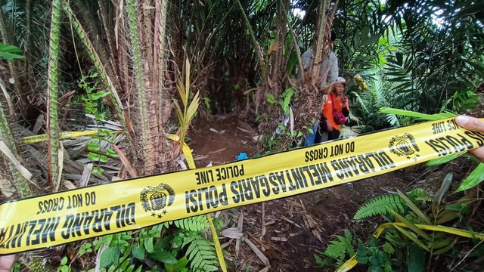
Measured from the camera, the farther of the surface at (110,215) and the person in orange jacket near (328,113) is the person in orange jacket near (328,113).
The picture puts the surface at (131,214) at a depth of 1.91 metres.
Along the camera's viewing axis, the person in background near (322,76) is 3.60 metres out.
